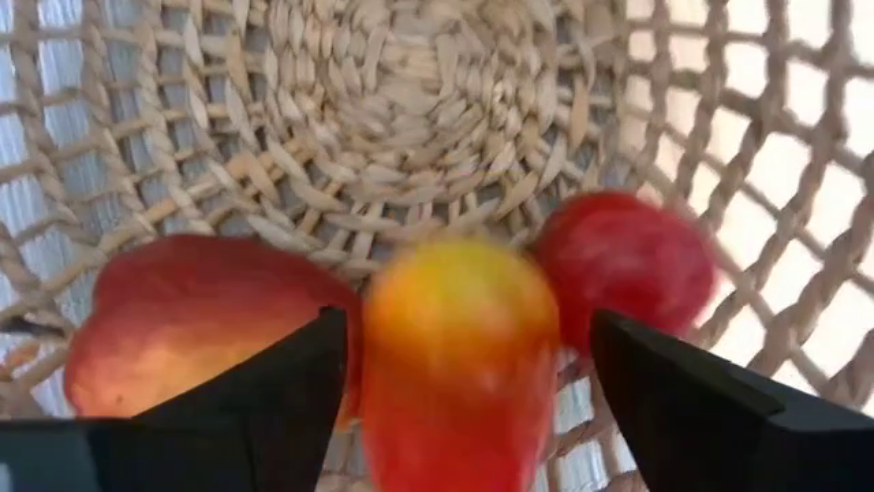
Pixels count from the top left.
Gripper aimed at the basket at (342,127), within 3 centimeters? no
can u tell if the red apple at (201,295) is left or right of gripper left
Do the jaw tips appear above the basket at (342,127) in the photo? no
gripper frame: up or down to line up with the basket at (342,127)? up
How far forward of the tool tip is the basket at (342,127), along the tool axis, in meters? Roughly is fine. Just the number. 0.09
